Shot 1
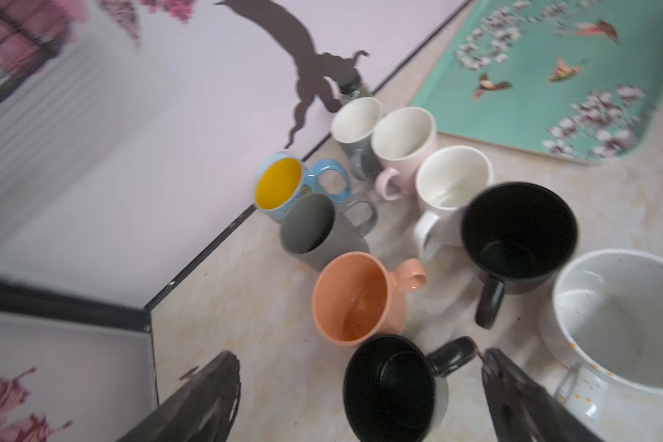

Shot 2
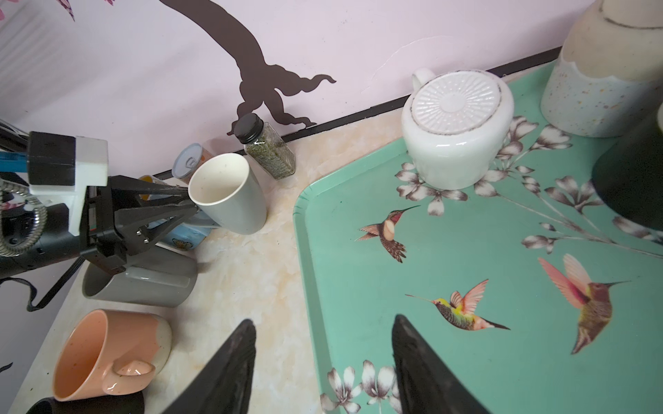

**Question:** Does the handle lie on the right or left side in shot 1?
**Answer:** Right

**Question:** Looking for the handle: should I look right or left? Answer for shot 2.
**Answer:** Left

